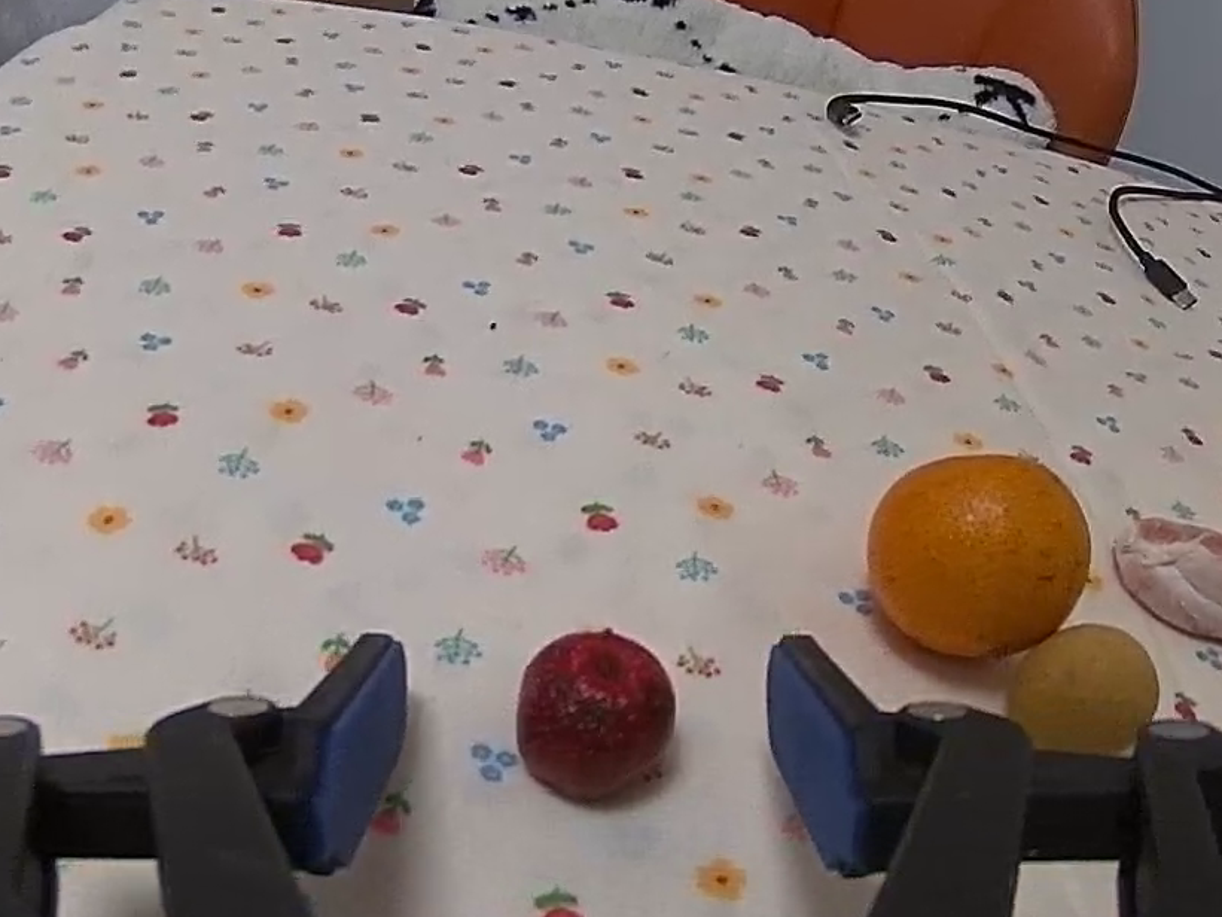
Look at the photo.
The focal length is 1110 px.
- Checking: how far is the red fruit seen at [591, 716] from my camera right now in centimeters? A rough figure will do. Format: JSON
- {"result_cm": 16}
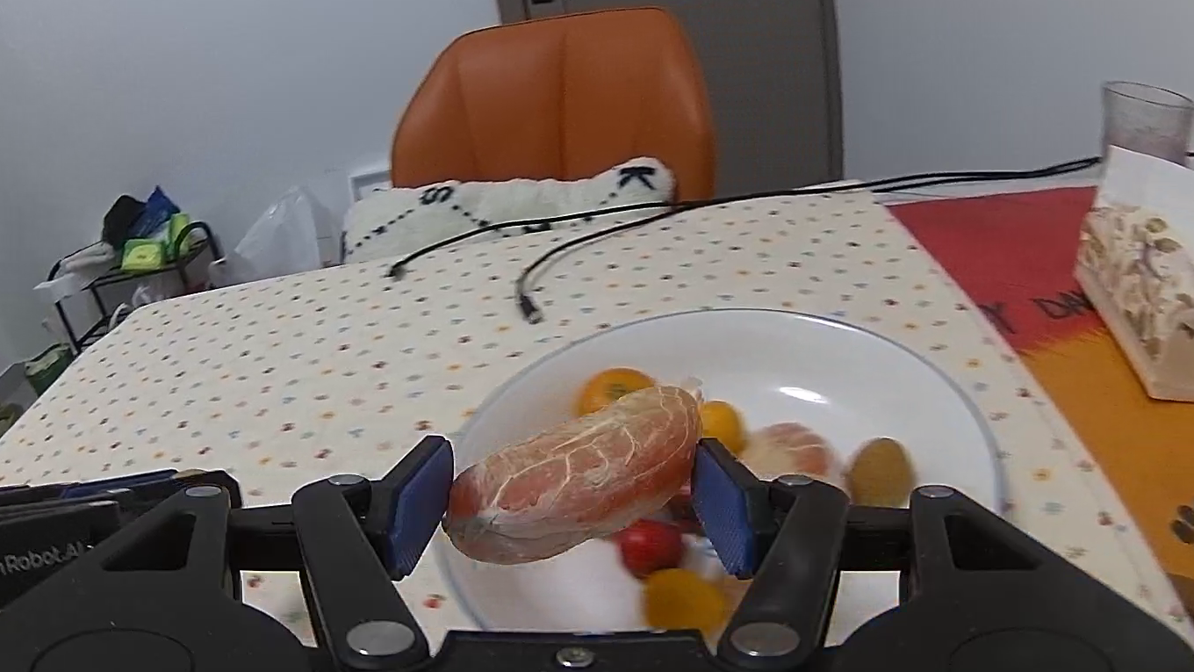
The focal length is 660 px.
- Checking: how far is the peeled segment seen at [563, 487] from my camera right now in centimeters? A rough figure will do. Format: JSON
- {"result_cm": 12}
